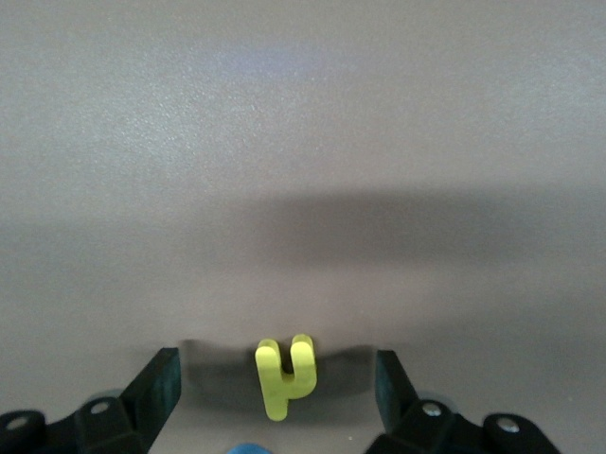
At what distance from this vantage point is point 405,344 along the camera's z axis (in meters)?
0.153

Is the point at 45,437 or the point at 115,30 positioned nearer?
the point at 45,437

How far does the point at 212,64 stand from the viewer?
14.0cm

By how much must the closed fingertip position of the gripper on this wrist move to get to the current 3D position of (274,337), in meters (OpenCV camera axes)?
(-0.002, -0.014, -0.009)

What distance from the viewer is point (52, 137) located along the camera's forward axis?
0.146 m

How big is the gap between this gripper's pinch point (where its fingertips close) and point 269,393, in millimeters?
17

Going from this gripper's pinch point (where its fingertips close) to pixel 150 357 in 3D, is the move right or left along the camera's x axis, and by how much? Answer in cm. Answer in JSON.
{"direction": "left", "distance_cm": 5.7}

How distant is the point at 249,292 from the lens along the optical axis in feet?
0.500

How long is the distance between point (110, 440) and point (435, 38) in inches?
6.52

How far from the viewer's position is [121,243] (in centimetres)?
15.1

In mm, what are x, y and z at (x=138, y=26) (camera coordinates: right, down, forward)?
(-64, -78, 139)

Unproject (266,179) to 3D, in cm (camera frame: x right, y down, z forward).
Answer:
(-1.5, -2.0, 14.5)

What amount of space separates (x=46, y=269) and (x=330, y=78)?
0.141 m

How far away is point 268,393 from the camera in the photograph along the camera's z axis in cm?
15.0

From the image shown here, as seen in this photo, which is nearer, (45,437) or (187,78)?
(45,437)

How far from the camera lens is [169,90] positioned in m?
0.142

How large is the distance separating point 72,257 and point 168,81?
3.28 inches

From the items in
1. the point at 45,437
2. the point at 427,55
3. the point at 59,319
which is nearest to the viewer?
the point at 45,437

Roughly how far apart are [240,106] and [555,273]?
143 millimetres

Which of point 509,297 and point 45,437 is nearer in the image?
point 45,437

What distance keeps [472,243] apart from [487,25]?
3.24 inches

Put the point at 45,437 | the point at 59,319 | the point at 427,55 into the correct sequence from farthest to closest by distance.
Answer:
the point at 59,319
the point at 427,55
the point at 45,437

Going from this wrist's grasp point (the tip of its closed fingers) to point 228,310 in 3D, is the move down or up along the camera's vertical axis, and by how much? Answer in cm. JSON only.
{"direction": "up", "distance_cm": 2.5}

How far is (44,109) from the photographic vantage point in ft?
0.474

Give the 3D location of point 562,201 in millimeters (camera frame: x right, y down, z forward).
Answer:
(101, -10, 143)

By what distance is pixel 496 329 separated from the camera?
0.495 feet

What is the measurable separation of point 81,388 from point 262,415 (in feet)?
0.267
